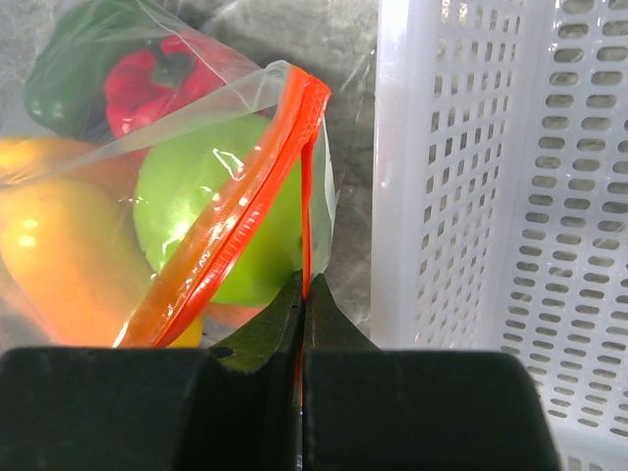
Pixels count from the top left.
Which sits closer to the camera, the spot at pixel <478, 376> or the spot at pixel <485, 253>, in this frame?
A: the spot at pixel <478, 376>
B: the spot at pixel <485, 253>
A
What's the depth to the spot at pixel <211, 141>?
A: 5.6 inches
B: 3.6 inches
A
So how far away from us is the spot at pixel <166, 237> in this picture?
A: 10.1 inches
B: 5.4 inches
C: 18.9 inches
B
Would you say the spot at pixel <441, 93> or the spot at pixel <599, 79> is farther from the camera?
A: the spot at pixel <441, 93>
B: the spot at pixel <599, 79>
B
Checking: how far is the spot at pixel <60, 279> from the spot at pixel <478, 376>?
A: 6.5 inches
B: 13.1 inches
A
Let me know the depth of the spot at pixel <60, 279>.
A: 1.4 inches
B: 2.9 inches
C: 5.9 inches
C
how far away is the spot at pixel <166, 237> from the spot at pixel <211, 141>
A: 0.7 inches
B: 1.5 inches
B
